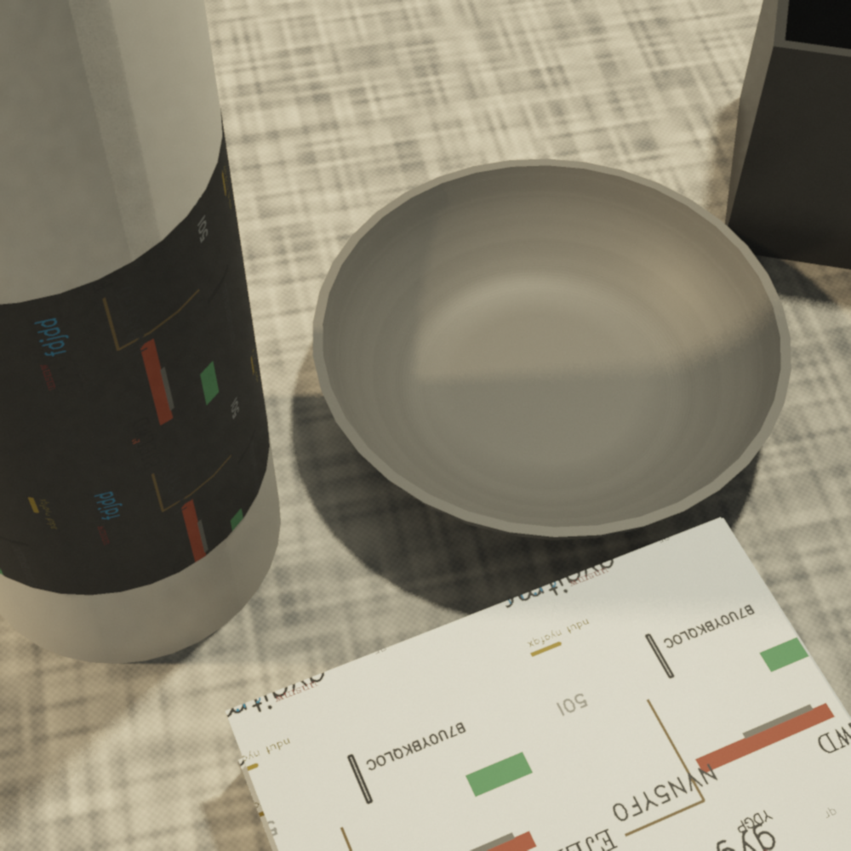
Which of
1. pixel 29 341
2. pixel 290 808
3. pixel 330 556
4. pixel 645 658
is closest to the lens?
pixel 29 341

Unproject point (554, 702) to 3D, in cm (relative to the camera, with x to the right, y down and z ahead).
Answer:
(3.2, 6.9, 36.3)

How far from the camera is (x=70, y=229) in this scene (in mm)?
267

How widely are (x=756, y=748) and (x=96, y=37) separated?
0.227 metres

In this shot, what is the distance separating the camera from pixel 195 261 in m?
0.301

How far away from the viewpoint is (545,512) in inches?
16.55

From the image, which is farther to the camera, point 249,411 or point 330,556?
point 330,556

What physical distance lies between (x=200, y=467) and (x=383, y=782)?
87 millimetres

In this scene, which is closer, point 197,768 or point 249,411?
point 249,411

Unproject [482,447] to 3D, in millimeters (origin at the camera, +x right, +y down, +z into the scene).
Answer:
(17, 7, 441)

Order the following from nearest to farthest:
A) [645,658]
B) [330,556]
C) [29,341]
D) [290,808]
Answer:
[29,341] → [290,808] → [645,658] → [330,556]

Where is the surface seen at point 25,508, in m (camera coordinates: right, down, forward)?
(-0.092, 0.019, 0.337)

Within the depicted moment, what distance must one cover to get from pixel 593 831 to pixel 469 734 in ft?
0.123

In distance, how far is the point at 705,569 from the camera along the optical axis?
1.261 feet

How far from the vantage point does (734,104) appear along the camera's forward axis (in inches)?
20.89

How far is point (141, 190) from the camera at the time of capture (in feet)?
0.895

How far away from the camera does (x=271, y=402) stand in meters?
0.455

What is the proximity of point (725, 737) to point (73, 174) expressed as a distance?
0.678 ft

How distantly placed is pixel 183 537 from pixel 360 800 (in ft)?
0.254

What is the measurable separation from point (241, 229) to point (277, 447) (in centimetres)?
9.0

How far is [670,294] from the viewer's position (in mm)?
465

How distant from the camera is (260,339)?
469 mm
